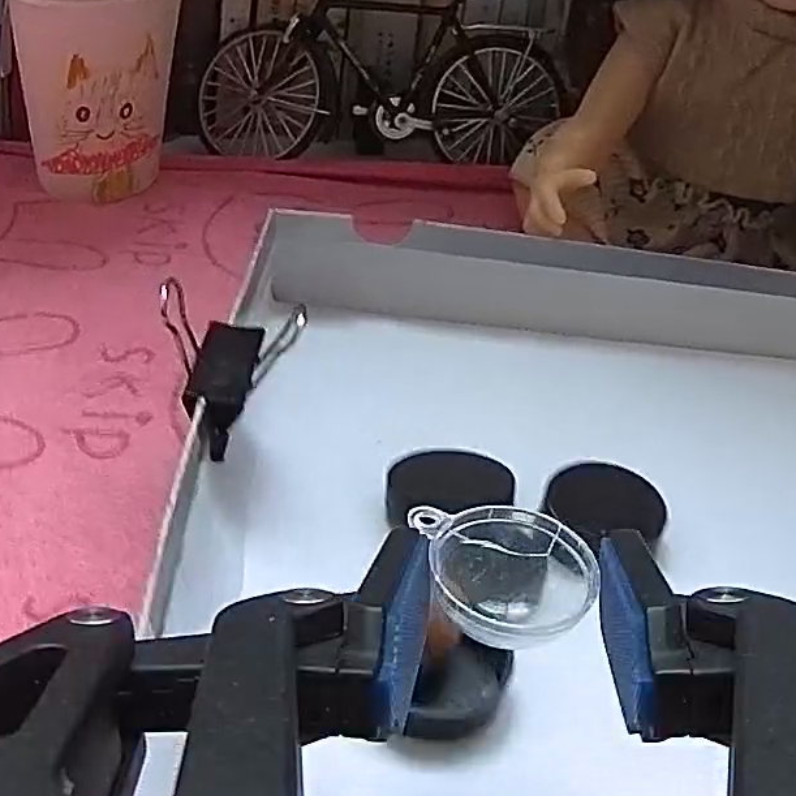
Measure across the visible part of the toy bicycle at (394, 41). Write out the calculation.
Actual span ≈ 14.7 cm
Opposite edges: (228, 38), (539, 45)
Span in pixels = √((539 − 228)² + (45 − 38)²) = 311 px
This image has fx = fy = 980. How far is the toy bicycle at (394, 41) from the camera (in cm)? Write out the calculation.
Distance = focal length × actual span ÷ span in pixels = 980 × 14.7 ÷ 311 = 46.3 cm
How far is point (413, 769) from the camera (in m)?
0.188
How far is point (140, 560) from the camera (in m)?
0.223
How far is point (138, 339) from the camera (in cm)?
30.1
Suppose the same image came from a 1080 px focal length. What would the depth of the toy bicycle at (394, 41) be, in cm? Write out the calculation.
Distance = focal length × actual span ÷ span in pixels = 1080 × 14.7 ÷ 311 = 51.0 cm
